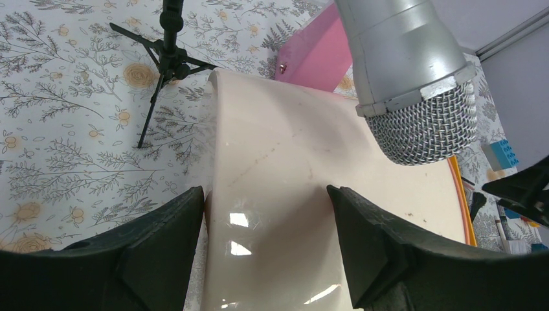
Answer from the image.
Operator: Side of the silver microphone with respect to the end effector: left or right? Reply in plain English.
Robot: Looks like right.
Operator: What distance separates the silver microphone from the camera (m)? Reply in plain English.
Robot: I'd say 0.107m.
